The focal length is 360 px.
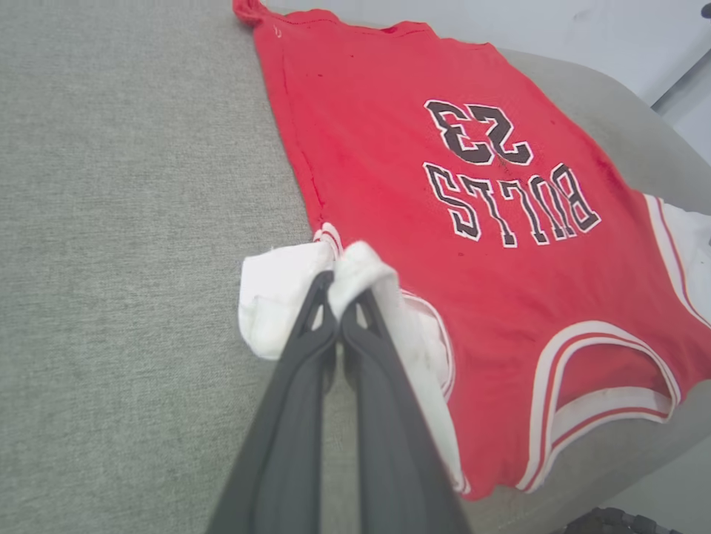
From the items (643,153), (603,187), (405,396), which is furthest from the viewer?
(643,153)

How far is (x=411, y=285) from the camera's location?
0.220m

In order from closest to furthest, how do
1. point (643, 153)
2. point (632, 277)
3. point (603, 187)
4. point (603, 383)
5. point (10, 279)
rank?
point (10, 279), point (603, 383), point (632, 277), point (603, 187), point (643, 153)

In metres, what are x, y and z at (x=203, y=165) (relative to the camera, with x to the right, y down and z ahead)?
(-0.094, -0.063, 0.220)

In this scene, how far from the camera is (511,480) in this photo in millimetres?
193

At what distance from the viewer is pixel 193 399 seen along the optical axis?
0.539ft

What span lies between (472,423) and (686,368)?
0.614ft

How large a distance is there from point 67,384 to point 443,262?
20.6 cm

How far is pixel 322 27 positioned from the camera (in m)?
0.360

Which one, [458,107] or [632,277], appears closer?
[632,277]

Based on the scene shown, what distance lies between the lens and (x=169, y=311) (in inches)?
6.91

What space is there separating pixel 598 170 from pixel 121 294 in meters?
0.410

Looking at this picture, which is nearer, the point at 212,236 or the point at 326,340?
the point at 326,340

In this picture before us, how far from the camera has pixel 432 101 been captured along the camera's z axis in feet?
1.086

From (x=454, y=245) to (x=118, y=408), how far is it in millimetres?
207

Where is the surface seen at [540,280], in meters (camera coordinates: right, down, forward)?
(0.131, 0.010, 0.258)

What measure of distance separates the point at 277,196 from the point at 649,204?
1.097 feet

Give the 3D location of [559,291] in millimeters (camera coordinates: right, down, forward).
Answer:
(146, 17, 258)

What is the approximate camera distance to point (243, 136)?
24.1 cm

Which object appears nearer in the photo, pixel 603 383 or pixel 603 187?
pixel 603 383

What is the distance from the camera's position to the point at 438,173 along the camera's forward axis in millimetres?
279

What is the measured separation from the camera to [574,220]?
30.1cm

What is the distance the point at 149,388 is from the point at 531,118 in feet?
1.323
